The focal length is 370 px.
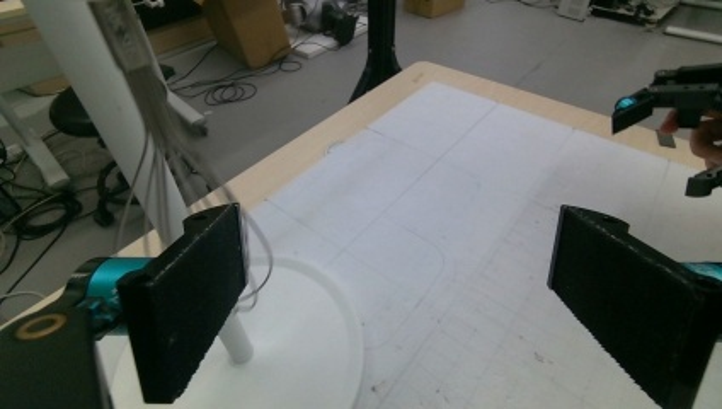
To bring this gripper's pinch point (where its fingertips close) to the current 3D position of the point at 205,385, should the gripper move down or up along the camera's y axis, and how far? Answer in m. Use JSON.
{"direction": "down", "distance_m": 0.140}

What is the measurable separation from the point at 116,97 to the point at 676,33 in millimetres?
3426

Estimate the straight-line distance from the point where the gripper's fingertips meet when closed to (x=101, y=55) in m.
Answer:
0.126

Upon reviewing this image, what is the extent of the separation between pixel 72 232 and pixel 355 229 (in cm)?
131.7

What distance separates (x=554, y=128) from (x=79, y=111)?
118.2 centimetres

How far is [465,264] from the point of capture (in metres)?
0.391

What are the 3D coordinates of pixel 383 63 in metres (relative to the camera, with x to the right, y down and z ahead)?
(0.091, -0.570, 1.496)

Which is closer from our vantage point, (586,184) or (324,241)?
(324,241)

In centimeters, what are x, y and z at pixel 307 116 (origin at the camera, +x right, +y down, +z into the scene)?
(-26.4, -42.8, 180.1)

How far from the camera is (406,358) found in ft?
1.057

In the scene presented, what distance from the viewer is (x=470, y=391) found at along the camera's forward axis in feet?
0.993

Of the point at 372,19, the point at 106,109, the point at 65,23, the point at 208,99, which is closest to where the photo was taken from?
the point at 65,23

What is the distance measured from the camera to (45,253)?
1.219 meters

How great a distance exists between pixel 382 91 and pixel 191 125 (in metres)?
1.276

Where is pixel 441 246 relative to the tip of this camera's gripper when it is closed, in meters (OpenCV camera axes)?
(0.079, 0.038, 0.296)

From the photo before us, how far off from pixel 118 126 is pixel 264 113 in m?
1.774

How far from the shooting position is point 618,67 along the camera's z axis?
7.031 ft

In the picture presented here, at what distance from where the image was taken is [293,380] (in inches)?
11.84

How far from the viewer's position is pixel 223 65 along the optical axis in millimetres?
2225

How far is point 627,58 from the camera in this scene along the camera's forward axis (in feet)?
7.306

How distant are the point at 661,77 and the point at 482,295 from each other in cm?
26.8

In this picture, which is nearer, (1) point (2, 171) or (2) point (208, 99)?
(1) point (2, 171)

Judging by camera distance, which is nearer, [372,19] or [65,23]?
[65,23]

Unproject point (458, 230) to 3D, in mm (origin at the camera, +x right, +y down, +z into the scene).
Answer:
(112, 30, 425)

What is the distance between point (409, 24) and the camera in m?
2.682

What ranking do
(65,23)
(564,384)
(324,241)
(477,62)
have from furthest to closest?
(477,62) → (324,241) → (564,384) → (65,23)

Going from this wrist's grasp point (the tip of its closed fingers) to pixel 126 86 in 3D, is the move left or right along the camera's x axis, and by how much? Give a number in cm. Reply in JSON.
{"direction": "left", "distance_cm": 10.4}
